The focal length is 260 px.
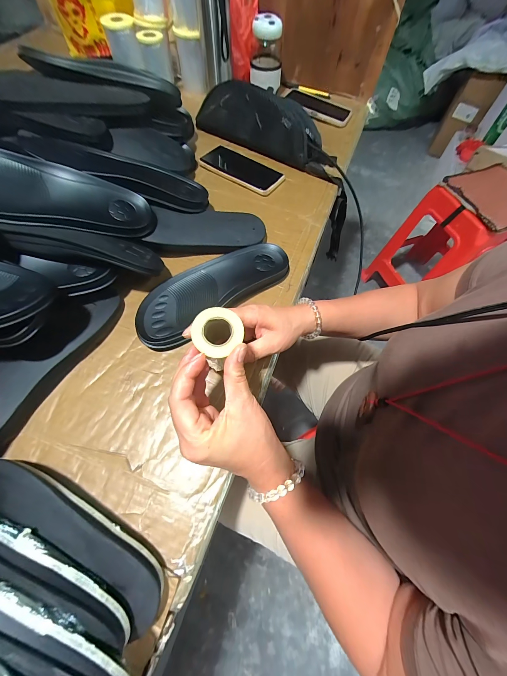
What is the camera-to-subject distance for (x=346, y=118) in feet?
2.04

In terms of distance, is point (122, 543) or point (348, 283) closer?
point (122, 543)

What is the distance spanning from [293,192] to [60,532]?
1.942ft

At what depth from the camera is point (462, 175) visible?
0.94 metres

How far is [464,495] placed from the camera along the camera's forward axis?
0.17 metres

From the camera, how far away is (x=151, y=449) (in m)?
0.30

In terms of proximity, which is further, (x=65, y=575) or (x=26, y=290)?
(x=26, y=290)

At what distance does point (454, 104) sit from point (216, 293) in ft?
7.60

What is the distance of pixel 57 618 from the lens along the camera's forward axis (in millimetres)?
200

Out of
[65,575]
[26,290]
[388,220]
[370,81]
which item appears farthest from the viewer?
[388,220]

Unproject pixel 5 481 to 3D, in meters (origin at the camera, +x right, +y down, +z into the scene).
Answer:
(-0.235, 0.136, 0.255)

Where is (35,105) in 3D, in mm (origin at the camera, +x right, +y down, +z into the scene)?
(-312, -334, 391)

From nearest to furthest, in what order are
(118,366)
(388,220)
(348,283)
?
(118,366)
(348,283)
(388,220)

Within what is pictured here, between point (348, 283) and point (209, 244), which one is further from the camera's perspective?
point (348, 283)

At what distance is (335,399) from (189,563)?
306 millimetres

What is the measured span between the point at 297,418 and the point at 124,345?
33.47 inches

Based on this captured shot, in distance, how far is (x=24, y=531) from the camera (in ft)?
0.77

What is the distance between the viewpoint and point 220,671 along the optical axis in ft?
2.40

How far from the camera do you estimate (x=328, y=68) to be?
674 mm

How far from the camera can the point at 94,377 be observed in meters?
0.34

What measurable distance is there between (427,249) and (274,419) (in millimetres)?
1210

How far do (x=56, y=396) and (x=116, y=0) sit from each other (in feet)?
2.83

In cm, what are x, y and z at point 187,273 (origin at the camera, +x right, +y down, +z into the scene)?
(-9.7, -9.6, 39.3)
